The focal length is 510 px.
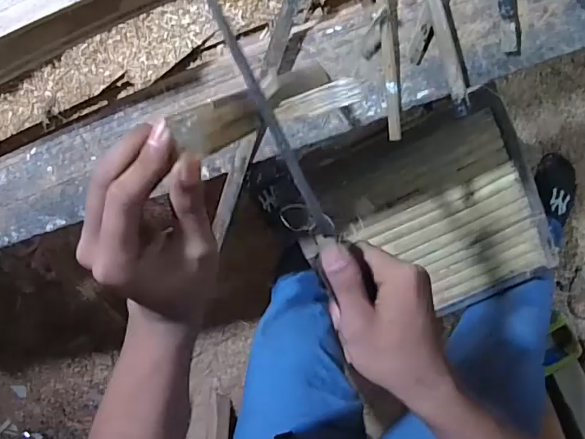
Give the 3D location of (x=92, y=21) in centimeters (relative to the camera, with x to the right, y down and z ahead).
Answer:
(-25.0, -24.1, 55.7)

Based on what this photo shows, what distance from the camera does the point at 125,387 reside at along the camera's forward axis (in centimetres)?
35.8

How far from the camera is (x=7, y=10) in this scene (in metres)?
0.430

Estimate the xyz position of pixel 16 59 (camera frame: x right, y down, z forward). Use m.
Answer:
(-0.375, -0.206, 0.585)

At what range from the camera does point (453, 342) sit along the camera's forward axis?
2.484ft

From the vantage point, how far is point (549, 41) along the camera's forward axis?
0.515m

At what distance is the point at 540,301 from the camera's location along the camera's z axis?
2.544 feet

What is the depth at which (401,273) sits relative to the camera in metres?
0.340

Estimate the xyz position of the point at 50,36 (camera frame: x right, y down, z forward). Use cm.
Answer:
(-31.3, -22.7, 56.3)

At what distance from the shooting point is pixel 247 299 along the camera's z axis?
126.4 cm

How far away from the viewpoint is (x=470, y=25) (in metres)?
0.518

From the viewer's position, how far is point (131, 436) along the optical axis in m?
0.354
